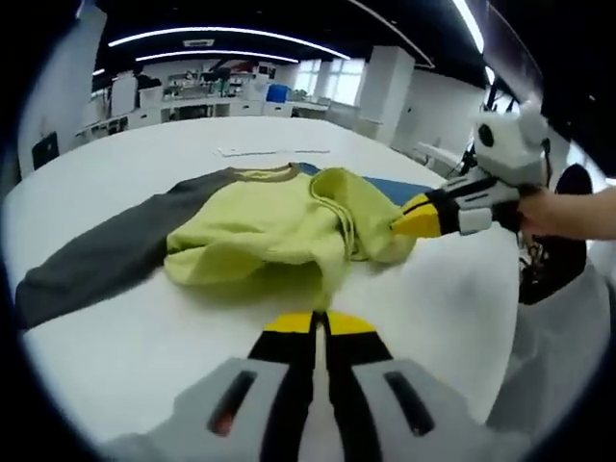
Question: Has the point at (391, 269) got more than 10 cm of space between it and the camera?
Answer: yes

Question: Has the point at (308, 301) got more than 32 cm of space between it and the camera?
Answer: no

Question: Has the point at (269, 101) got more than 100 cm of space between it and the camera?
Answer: yes

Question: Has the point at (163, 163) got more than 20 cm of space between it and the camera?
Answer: yes

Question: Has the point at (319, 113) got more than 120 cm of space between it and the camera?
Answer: yes

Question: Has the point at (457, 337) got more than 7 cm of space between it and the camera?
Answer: yes

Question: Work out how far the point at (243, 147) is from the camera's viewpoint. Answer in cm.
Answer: 44 cm

